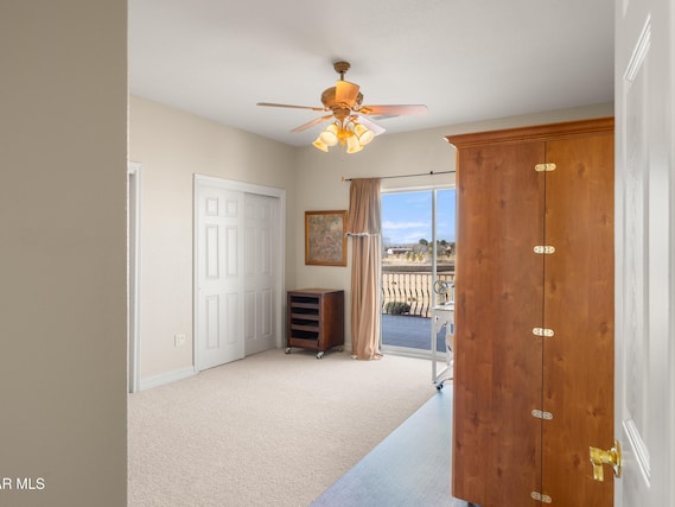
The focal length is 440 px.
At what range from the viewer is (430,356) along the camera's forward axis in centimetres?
523

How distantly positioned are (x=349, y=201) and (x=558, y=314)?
3.78 metres

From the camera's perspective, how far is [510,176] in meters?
2.11

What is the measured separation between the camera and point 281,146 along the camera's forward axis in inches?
228

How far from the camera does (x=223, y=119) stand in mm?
4723

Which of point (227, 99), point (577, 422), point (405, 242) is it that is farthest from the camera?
point (405, 242)

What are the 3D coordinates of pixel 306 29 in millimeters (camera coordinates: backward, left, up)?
(-2801, 197, 1434)

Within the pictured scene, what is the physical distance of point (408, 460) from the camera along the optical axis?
274 centimetres

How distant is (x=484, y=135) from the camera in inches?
84.2

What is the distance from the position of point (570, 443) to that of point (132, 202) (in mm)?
3806

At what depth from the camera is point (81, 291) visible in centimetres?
115

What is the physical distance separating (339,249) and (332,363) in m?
1.47

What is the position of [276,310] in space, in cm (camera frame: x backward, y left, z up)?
(-581, 80, -76)

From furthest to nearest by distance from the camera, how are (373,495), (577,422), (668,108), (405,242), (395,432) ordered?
(405,242) > (395,432) > (373,495) > (577,422) > (668,108)

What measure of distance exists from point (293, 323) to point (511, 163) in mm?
3958

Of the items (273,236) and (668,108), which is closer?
(668,108)

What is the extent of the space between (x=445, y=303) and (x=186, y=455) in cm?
282

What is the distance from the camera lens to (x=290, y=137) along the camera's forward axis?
17.9 feet

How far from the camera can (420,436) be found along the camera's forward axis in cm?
310

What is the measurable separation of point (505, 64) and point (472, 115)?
4.29 feet

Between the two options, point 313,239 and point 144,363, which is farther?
point 313,239

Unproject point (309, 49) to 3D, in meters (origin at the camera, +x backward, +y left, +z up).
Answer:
(-3.07, 0.20, 1.43)

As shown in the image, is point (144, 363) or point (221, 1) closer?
point (221, 1)
